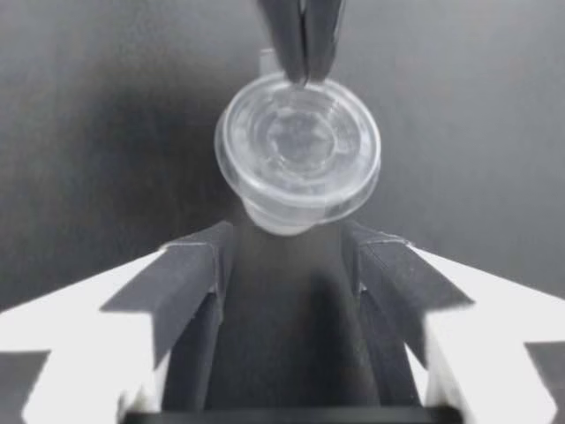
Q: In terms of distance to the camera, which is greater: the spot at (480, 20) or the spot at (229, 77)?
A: the spot at (480, 20)
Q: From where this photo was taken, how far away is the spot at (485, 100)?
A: 8.3 inches
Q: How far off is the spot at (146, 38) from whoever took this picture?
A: 7.7 inches
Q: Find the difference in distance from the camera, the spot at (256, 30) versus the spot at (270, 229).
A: 1.4 inches
